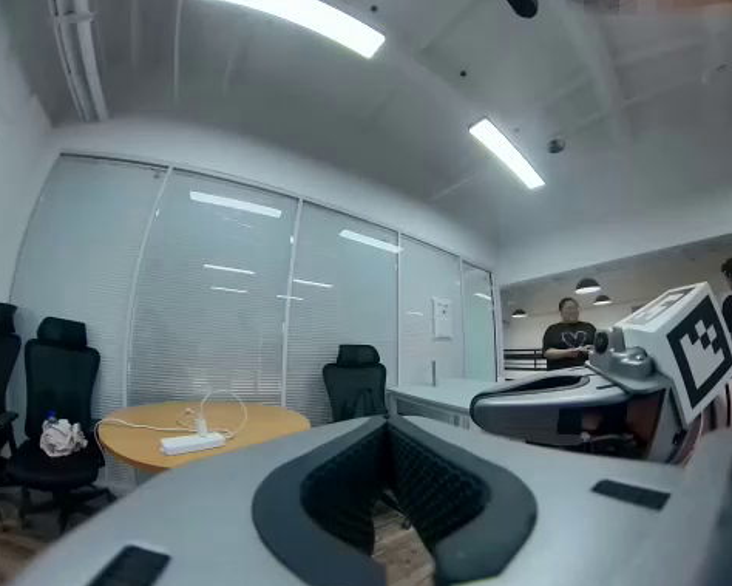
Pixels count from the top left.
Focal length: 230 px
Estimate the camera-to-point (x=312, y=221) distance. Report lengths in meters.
1.98

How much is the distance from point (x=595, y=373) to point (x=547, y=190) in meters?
4.30

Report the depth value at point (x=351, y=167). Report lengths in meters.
2.35

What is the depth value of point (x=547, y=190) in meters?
2.98

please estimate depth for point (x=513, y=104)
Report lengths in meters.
1.93

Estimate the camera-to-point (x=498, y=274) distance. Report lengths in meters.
3.61

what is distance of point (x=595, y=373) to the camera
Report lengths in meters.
0.14

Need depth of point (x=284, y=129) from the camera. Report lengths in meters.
2.01

